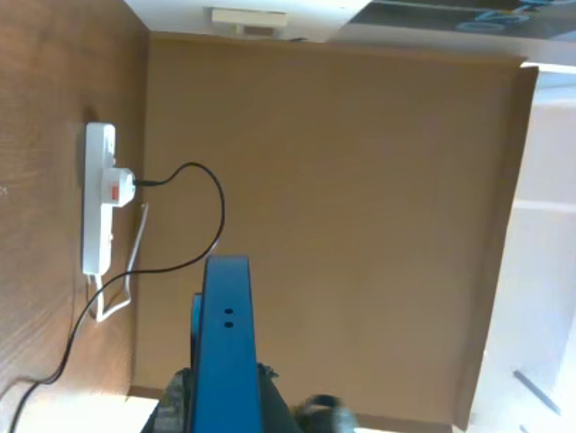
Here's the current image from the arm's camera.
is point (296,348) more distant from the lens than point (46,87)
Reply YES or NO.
YES
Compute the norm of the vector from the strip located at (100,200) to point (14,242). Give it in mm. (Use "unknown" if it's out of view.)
It comes to 196mm.
